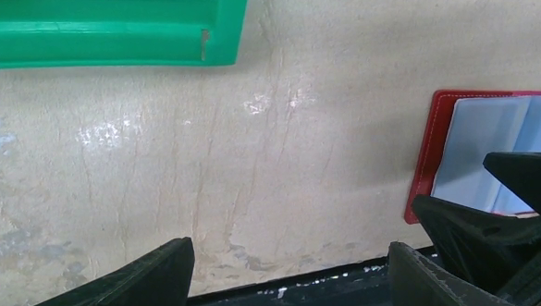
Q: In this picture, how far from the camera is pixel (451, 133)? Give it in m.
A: Pixel (451, 133) sits about 0.261 m away.
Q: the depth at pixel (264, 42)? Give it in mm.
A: Pixel (264, 42) sits about 223 mm away.
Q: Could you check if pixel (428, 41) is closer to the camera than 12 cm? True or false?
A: False
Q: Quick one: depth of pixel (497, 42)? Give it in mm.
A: About 243 mm.
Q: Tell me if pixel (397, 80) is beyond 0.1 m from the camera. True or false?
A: True
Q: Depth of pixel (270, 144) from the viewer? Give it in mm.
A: Its depth is about 250 mm.
